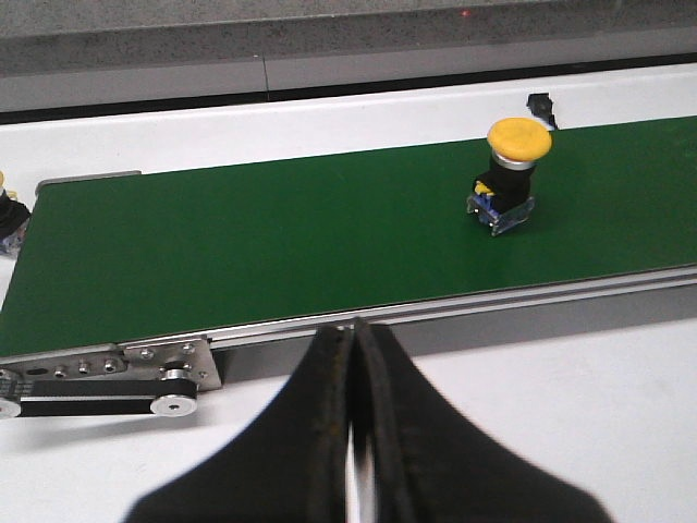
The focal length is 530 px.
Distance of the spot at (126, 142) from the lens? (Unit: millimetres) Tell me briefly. Relative to the camera, the spot at (126, 142) sits at a depth of 549 mm.
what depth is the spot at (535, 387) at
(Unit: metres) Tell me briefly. From where the picture was taken, the spot at (535, 387) is about 0.375 m away.
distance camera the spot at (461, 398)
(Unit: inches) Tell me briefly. Along the camera's viewing axis, the spot at (461, 398) is 14.6 in out.
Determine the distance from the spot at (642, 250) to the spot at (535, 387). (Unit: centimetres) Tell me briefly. The estimated distance from the spot at (535, 387) to the spot at (642, 250) is 11.8 cm.
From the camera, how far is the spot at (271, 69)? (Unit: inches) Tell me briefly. Along the camera's viewing axis, the spot at (271, 69) is 22.5 in out.
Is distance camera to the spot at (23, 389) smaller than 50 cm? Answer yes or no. yes
